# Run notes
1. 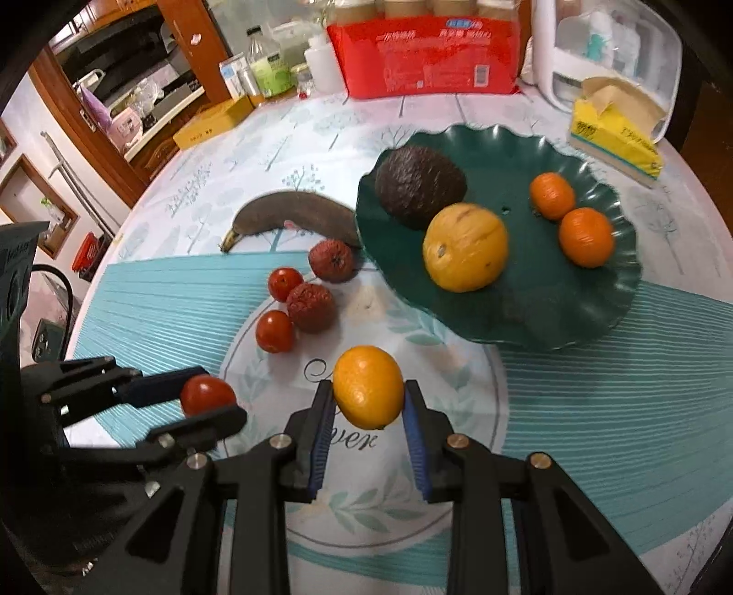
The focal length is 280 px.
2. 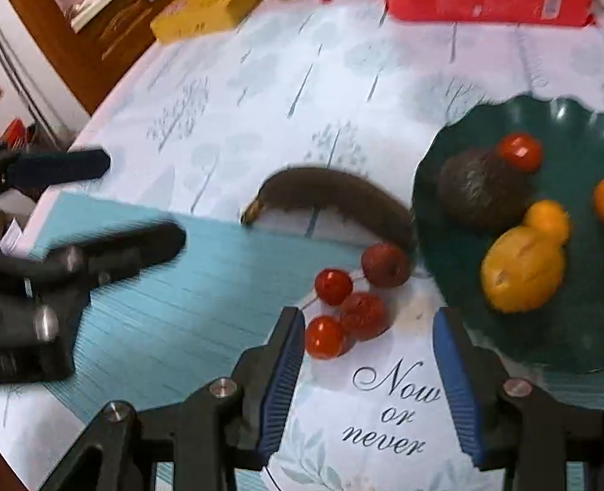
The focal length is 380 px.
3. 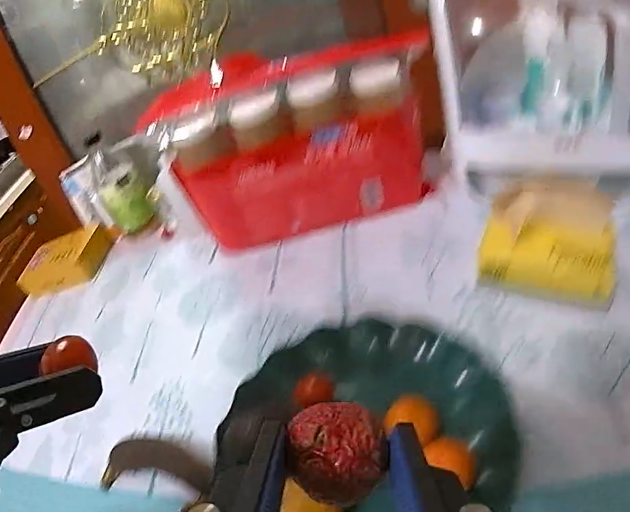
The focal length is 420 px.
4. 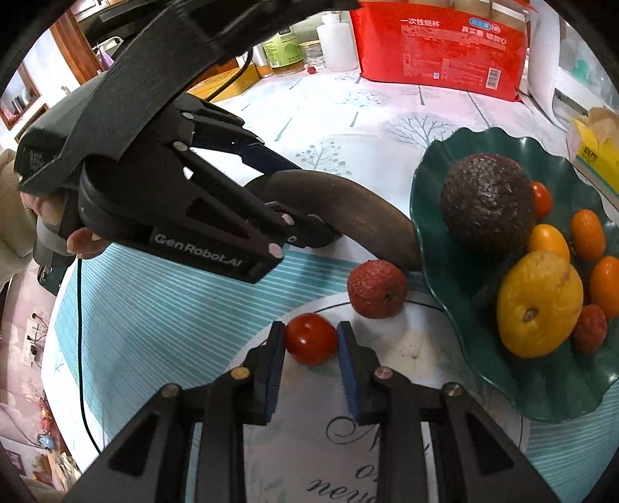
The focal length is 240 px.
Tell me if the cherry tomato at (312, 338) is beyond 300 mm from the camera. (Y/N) N
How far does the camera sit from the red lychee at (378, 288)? roughly 109 mm
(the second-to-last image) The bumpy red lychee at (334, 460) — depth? roughly 103 mm
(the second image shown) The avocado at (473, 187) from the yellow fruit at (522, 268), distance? roughly 62 mm
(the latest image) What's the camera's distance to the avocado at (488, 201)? roughly 87 mm
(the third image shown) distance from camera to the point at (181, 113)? roughly 429 mm
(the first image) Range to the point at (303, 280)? roughly 199 mm
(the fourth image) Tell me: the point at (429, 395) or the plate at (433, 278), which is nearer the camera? the point at (429, 395)
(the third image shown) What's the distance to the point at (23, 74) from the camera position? roughly 572 mm
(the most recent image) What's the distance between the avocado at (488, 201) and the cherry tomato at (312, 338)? roughly 110 mm
